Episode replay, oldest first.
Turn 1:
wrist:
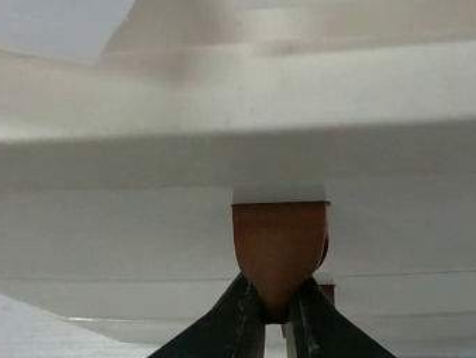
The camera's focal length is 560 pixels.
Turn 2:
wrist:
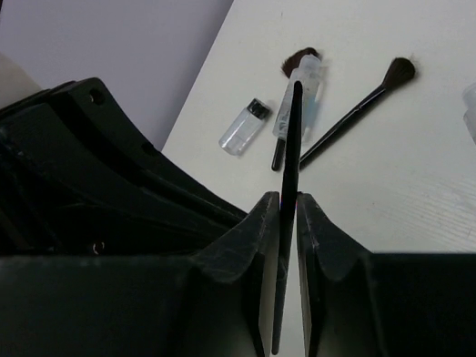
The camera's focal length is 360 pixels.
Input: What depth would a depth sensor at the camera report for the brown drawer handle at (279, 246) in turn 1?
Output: 11.8 centimetres
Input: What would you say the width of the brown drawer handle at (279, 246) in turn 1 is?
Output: 1.8 centimetres
